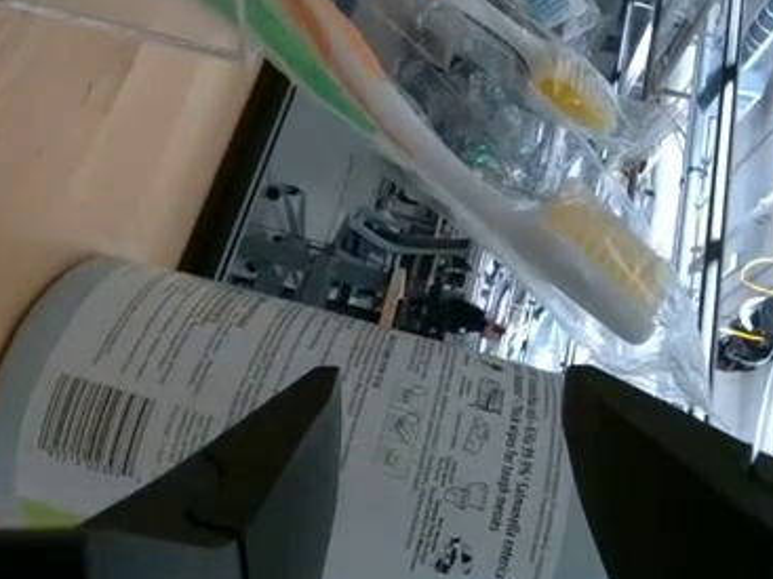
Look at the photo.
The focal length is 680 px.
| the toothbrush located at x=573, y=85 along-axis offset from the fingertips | 10 cm. |
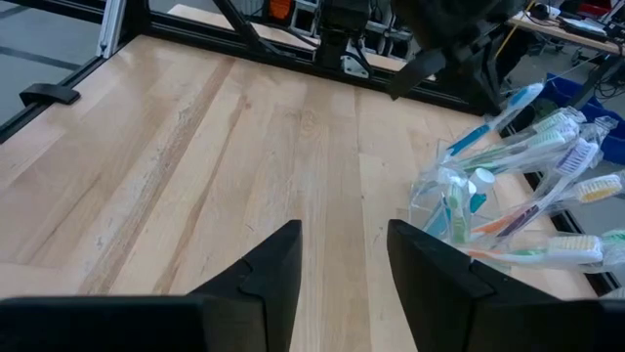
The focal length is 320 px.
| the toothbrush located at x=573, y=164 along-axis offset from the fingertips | 15 cm. |
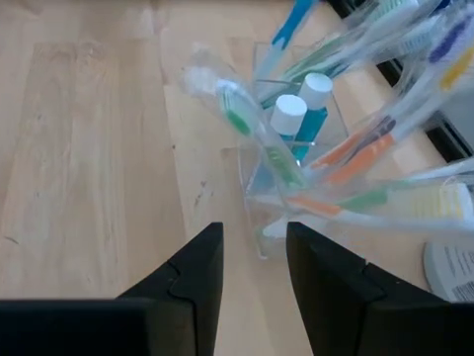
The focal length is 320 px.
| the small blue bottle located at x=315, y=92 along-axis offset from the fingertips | 15 cm. |
